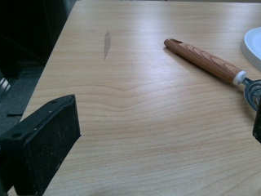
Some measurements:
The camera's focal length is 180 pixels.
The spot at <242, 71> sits 18.1 centimetres from the camera.
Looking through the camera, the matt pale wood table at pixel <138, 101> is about 17.7 centimetres away.
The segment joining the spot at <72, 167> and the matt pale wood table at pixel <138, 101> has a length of 8.3 centimetres.
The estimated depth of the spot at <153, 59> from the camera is 23.8 centimetres.
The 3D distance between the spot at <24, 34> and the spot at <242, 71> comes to 143.0 centimetres.
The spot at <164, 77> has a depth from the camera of 20.7 centimetres.
